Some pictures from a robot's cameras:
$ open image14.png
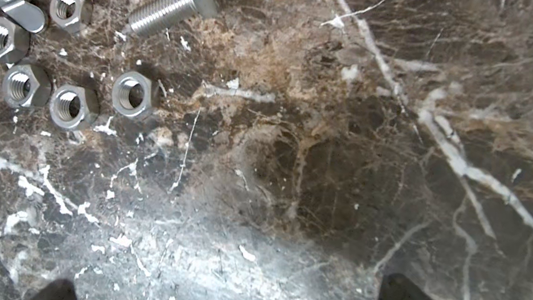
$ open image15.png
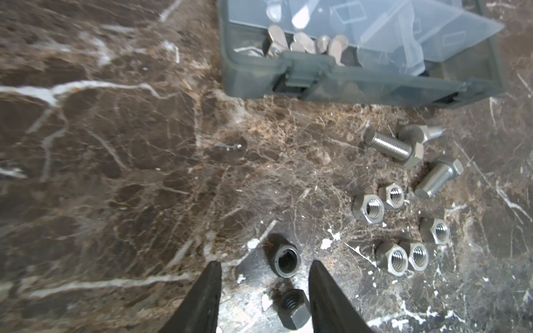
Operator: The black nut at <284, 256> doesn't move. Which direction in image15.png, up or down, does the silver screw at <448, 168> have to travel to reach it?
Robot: down
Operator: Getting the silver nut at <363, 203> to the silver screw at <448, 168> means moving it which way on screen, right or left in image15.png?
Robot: right
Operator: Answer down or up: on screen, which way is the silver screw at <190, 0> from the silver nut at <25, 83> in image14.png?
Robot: up
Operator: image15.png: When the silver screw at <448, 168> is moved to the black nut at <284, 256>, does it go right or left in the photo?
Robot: left
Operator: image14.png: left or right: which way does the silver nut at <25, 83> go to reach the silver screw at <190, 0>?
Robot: right
